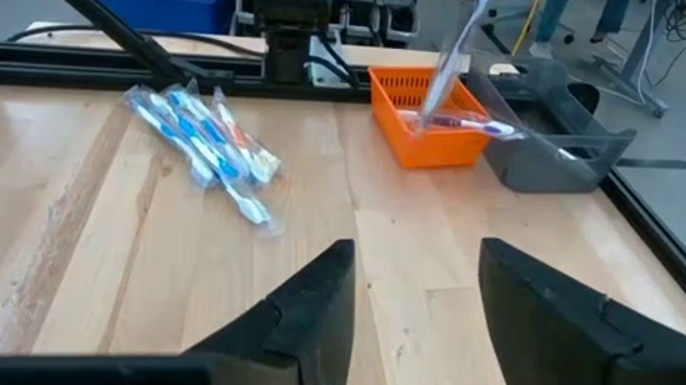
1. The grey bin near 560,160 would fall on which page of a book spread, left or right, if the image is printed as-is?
right
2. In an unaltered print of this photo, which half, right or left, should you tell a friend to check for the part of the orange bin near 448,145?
right
